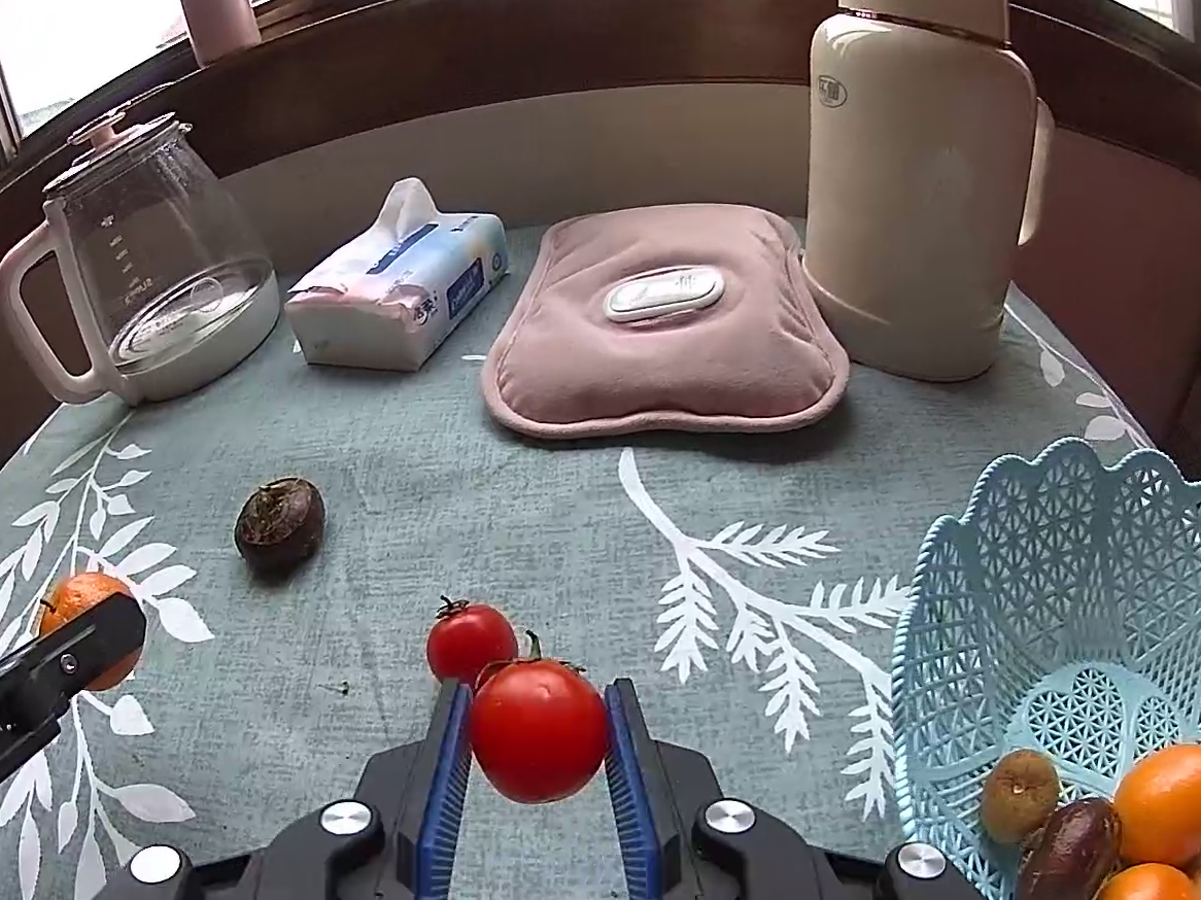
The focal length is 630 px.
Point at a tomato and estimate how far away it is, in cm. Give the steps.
Pixel: (467, 639)
Edge pixels: (429, 636), (517, 650)
Size in pixels = √((517 - 429)² + (650 - 636)²) = 89 px
Physical size ≈ 2.8 cm
Distance = focal length × physical size / size in pixels = 630 × 2.8 / 89 = 19.8 cm
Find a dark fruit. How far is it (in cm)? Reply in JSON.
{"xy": [283, 519], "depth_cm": 25.2}
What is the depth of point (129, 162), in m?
0.29
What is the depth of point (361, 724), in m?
0.20
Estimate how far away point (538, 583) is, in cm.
23.1
